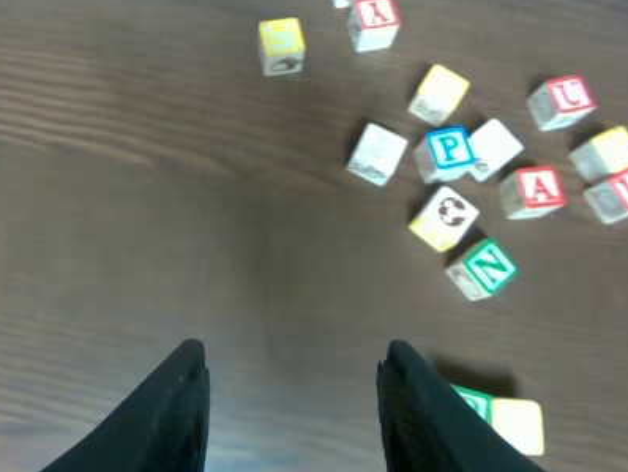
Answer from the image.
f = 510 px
Query: If you scatter-plot the objects' pixel coordinates on matplotlib's default y-up axes without inverting them, which of the red-lettered cube at (532, 196) or the white cube at (374, 18) is plotted lower?
Result: the white cube
Query: If a detector's box slid from the yellow-faced cube at (280, 33) onto the red-lettered cube at (532, 196) by mistake, did it slide left or right?
Result: right
Query: Suppose the red-lettered cube at (532, 196) is dragged straight away from the white cube at (374, 18). Which way does it move in the camera's view, left or right?
Result: right
